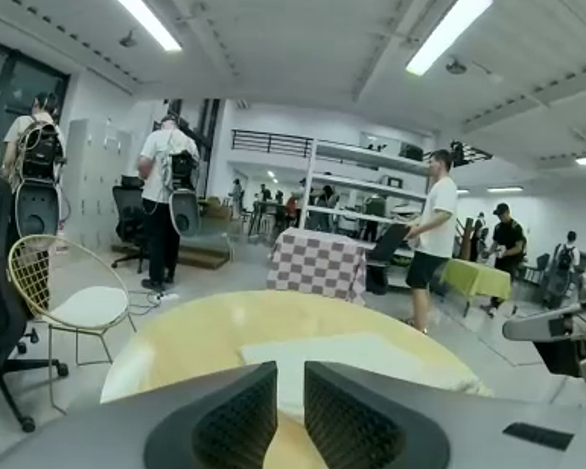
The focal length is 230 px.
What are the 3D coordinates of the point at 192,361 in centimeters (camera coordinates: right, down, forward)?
(-14.6, 18.4, 28.8)

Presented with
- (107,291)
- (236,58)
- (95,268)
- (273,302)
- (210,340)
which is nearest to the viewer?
(210,340)

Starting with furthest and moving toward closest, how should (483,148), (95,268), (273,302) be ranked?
1. (483,148)
2. (95,268)
3. (273,302)

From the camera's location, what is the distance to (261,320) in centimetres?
44.5

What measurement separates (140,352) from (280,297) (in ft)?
1.18

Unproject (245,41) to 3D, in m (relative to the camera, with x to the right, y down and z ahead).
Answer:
(-0.584, -2.485, 2.467)

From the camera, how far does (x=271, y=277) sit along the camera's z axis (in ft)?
5.55

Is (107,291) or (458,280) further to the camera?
(458,280)

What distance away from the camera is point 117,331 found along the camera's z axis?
1.34 meters

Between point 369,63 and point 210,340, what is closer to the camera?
point 210,340

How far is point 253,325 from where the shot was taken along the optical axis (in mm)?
423

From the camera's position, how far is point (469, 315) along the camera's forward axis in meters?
2.72

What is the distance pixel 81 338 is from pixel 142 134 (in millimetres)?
4470

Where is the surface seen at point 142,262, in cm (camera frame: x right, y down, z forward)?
(-190.6, 33.4, 257.5)

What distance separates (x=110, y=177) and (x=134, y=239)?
4.354 feet

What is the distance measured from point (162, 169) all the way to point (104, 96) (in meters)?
2.72

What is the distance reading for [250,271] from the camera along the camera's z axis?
10.712ft

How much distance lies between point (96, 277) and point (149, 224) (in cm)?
95.8

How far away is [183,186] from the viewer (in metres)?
2.09

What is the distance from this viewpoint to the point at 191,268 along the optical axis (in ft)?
9.60

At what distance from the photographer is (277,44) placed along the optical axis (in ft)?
8.23

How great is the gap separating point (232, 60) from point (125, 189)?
7.760 ft
